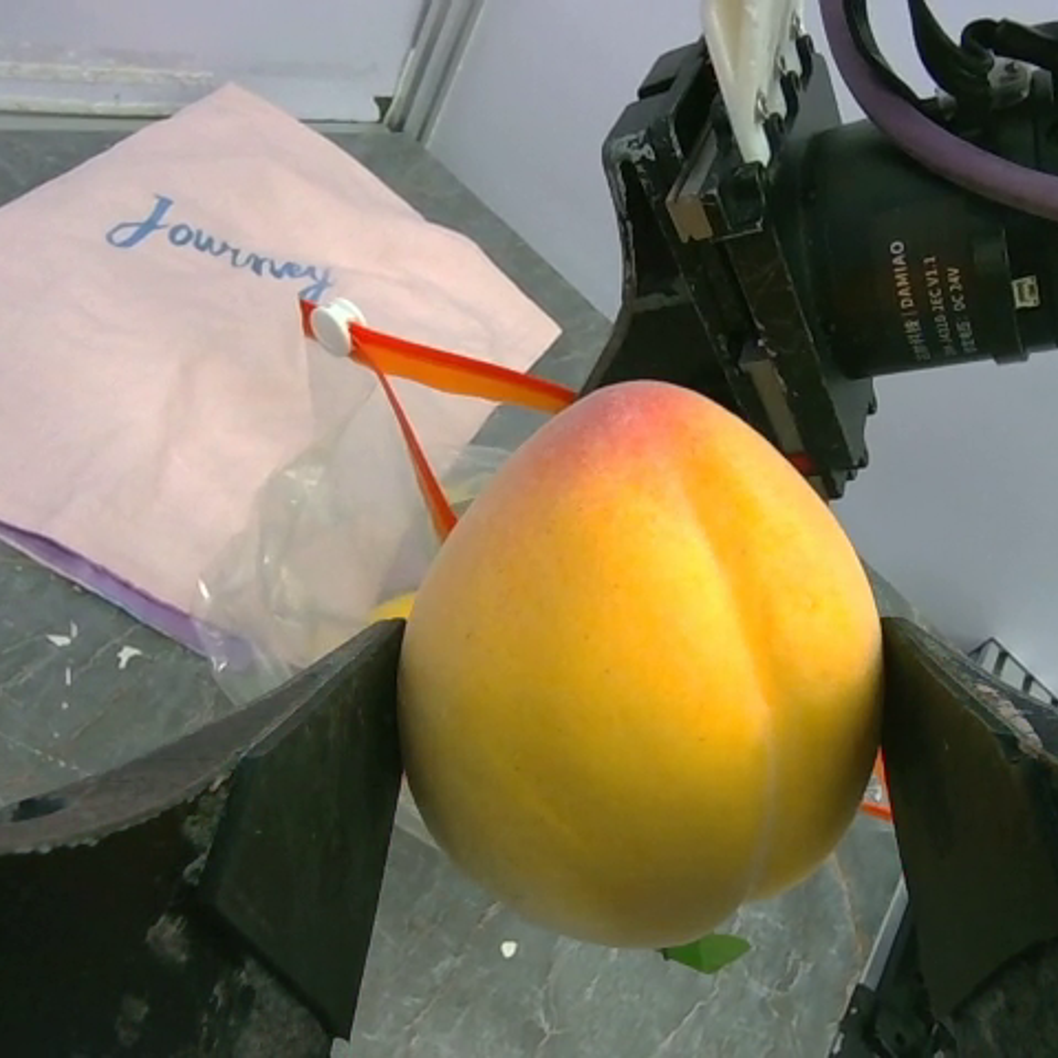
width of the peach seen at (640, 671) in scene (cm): 7.0
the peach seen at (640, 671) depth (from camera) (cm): 10.8
